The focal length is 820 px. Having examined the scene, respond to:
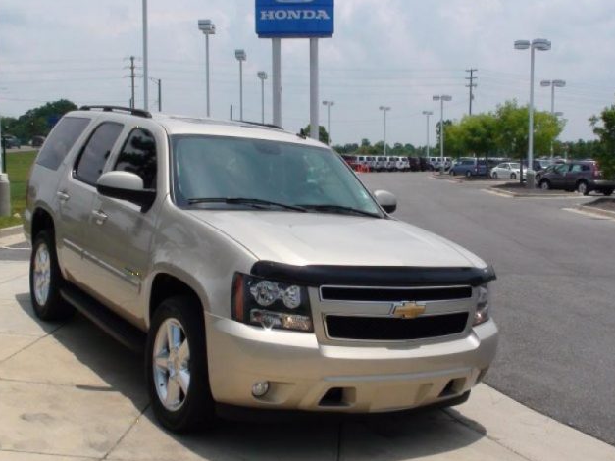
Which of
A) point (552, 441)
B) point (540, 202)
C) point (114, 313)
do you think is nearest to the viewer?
point (552, 441)

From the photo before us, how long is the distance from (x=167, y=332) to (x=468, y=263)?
1.87 m

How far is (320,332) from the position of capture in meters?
4.39

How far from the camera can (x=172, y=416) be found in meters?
4.84

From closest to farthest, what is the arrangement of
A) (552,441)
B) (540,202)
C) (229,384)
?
(229,384), (552,441), (540,202)

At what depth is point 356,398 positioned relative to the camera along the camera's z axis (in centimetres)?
446

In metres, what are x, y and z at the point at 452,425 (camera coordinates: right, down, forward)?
(0.96, 1.29, 5.43)

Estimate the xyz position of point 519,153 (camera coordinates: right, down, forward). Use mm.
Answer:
(12410, -4510, 47947)

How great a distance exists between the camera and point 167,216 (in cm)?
524

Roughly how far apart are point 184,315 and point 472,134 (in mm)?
58603

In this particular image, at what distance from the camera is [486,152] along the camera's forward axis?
6046 centimetres

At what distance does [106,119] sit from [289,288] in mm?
3339

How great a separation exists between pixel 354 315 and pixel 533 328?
4.48 meters

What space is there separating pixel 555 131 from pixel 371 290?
48.5 meters

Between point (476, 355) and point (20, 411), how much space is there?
9.26 ft

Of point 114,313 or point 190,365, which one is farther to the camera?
point 114,313

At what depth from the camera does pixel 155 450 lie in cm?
465

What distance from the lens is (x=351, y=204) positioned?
6.06 m

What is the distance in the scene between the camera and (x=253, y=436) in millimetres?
4940

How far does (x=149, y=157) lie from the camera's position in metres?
5.92

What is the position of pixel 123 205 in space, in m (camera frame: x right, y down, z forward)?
(-1.30, -0.18, 5.84)

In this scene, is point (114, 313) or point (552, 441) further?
point (114, 313)

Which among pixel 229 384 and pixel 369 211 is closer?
pixel 229 384
